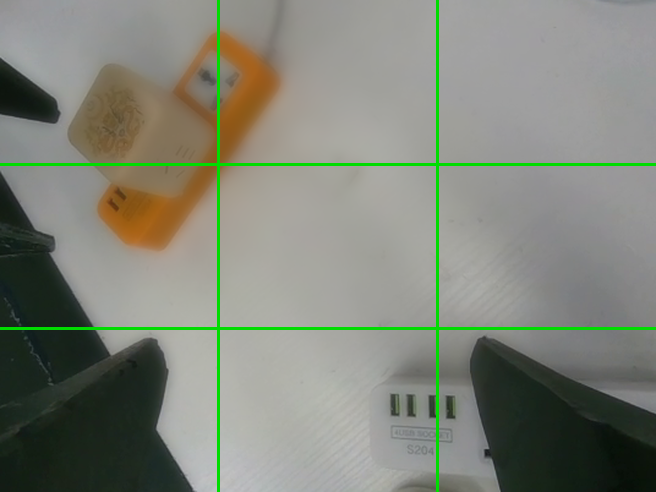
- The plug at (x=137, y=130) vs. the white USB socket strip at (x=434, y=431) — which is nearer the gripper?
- the white USB socket strip
